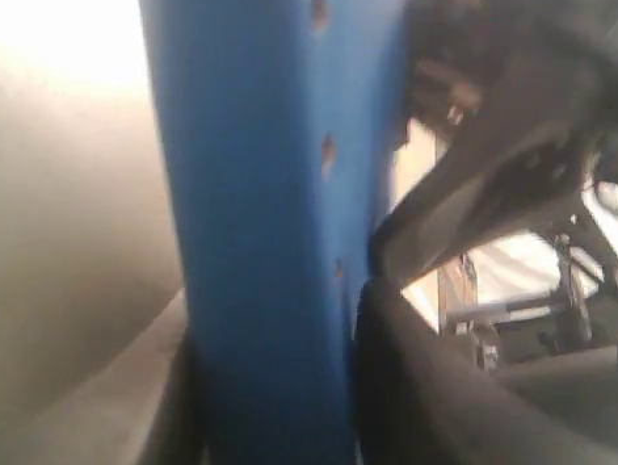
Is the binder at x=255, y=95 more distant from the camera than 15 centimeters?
no
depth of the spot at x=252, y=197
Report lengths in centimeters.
Its depth is about 7 centimeters.
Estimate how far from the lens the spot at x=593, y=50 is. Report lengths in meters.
Estimated at 0.18 meters.
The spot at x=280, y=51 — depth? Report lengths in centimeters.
It's 7 centimeters away.
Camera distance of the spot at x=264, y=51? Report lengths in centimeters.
Roughly 7 centimeters from the viewpoint.
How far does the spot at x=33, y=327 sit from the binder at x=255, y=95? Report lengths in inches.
Approximately 5 inches.
